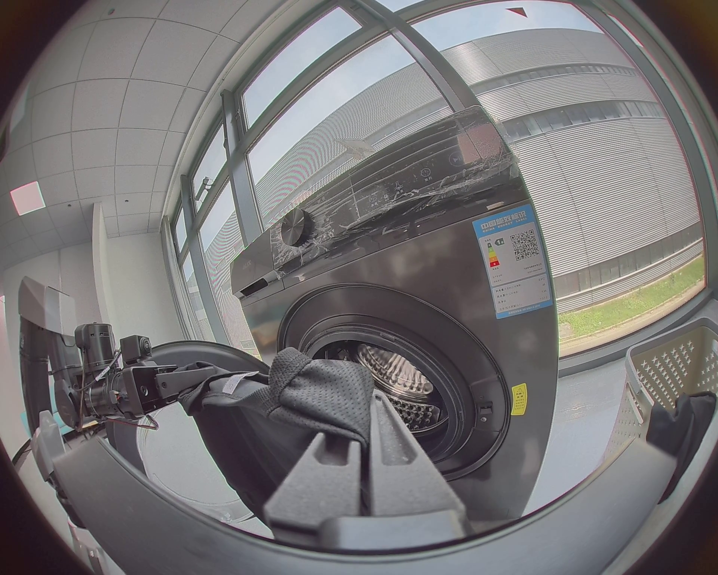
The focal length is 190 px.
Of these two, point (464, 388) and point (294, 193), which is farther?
point (294, 193)

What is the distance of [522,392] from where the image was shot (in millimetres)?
182

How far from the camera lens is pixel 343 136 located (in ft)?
2.951

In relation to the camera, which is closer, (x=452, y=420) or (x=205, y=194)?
(x=452, y=420)

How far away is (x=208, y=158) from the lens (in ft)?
5.554

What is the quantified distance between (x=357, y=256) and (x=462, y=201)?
142 millimetres

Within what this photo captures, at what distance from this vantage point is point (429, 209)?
0.194m

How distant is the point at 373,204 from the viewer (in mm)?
220

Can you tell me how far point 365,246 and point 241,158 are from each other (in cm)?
180.0

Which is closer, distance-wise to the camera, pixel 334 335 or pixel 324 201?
pixel 324 201

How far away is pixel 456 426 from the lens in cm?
24.1

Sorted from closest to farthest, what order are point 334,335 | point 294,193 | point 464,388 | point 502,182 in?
point 502,182, point 464,388, point 334,335, point 294,193

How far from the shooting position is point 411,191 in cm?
19.4

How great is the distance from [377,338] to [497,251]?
0.189 meters

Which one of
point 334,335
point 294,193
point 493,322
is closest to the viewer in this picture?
point 493,322

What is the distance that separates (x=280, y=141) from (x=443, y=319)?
5.182 feet

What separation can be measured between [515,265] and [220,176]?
7.904 ft

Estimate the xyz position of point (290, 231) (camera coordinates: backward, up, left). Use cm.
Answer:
(-28.3, 8.6, 10.7)

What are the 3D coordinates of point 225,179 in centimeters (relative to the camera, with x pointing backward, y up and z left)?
(-155.0, 107.2, 134.1)

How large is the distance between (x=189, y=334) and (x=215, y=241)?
1.884 m

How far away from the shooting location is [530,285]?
163 mm

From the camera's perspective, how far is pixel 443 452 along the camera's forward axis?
0.259m

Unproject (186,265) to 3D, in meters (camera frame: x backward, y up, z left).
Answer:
(-2.596, 0.359, 2.908)
